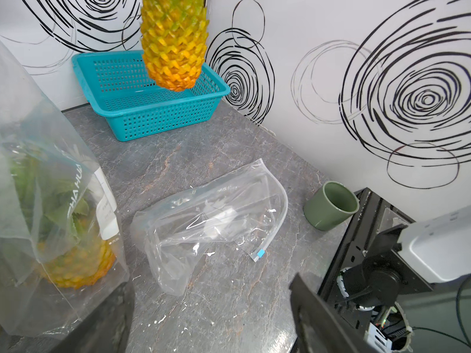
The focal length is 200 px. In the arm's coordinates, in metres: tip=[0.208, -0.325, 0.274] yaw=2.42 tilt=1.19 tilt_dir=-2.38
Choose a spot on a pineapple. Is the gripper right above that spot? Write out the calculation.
Pineapple: at (174, 20)
Going straight down, the gripper lands at: (173, 336)
Gap right in the image: about -0.052 m
Gap up in the image: about 0.292 m
Image right, in the arm's axes = (cos(yaw), sin(yaw)) = (cos(2.42), sin(2.42)) = (-0.751, 0.661)
Image up, in the arm's axes = (-sin(yaw), cos(yaw)) = (-0.661, -0.751)
Move = gap right * image right + gap up * image up = -0.052 * (-0.751, 0.661) + 0.292 * (-0.661, -0.751) = (-0.154, -0.254) m
New position = tip + move = (0.208, -0.325) + (-0.154, -0.254) = (0.054, -0.579) m
Length of the move = sqrt((-0.154)^2 + (-0.254)^2) = 0.297 m
Lined up (within 0.02 m)? 0.297 >= 0.02, so no
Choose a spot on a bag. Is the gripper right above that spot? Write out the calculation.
Bag: at (234, 209)
Going straight down, the gripper lands at: (173, 336)
Gap right in the image: about 0.112 m
Gap up in the image: about 0.216 m
Image right, in the arm's axes = (cos(yaw), sin(yaw)) = (cos(2.42), sin(2.42)) = (-0.751, 0.661)
Image up, in the arm's axes = (-sin(yaw), cos(yaw)) = (-0.661, -0.751)
Move = gap right * image right + gap up * image up = 0.112 * (-0.751, 0.661) + 0.216 * (-0.661, -0.751) = (-0.227, -0.088) m
New position = tip + move = (0.208, -0.325) + (-0.227, -0.088) = (-0.019, -0.413) m
Length of the move = sqrt((-0.227)^2 + (-0.088)^2) = 0.243 m
Lined up (within 0.02 m)? 0.243 >= 0.02, so no
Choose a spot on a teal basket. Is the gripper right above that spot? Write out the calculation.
Teal basket: at (142, 109)
Going straight down, the gripper lands at: (173, 336)
Gap right in the image: about -0.116 m
Gap up in the image: about 0.365 m
Image right, in the arm's axes = (cos(yaw), sin(yaw)) = (cos(2.42), sin(2.42)) = (-0.751, 0.661)
Image up, in the arm's axes = (-sin(yaw), cos(yaw)) = (-0.661, -0.751)
Move = gap right * image right + gap up * image up = -0.116 * (-0.751, 0.661) + 0.365 * (-0.661, -0.751) = (-0.154, -0.351) m
New position = tip + move = (0.208, -0.325) + (-0.154, -0.351) = (0.054, -0.676) m
Length of the move = sqrt((-0.154)^2 + (-0.351)^2) = 0.383 m
Lined up (within 0.02 m)? 0.383 >= 0.02, so no
